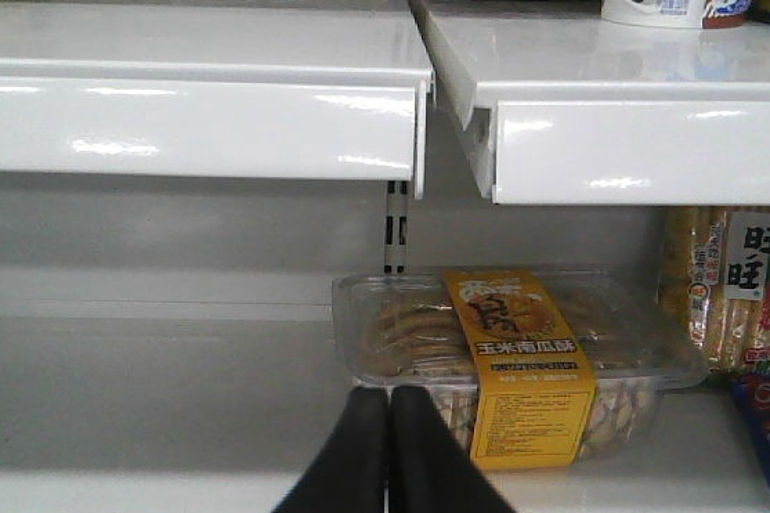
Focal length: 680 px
1. How wide is the yellow label at (534, 371) where the fingers would close on it? (Unit: cm)
7.1 centimetres
